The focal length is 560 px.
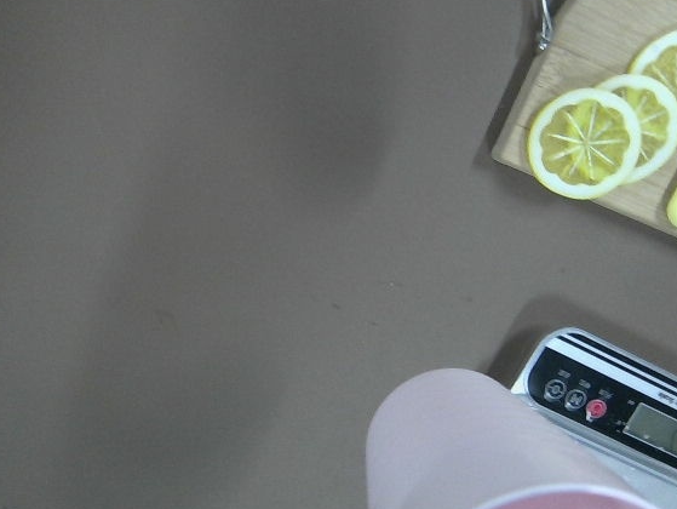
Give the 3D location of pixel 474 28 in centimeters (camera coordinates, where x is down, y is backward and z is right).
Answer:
(-11.7, -29.3, 7.0)

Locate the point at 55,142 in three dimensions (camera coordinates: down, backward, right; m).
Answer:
(-0.060, -0.302, -0.152)

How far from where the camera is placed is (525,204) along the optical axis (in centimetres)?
31.8

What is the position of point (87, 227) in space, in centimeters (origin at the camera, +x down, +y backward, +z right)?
(-1.5, -31.3, -13.9)

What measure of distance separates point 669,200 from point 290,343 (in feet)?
0.743

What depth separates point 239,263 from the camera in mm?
322

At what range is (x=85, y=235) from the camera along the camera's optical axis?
31.4 centimetres

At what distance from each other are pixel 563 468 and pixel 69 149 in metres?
0.280

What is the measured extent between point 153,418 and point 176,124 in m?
0.177

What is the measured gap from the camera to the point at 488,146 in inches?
12.22

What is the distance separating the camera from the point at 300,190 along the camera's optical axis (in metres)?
0.313

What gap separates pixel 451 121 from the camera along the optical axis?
0.306m

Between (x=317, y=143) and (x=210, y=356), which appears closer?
(x=317, y=143)

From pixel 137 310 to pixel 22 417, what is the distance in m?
0.101

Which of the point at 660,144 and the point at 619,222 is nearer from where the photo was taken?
the point at 660,144

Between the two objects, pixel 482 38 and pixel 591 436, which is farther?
pixel 591 436

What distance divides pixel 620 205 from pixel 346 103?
15.9 cm

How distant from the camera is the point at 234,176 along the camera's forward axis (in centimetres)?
31.0

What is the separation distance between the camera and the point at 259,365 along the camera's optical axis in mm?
337

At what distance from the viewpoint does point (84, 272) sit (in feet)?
1.048

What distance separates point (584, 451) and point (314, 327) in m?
0.192
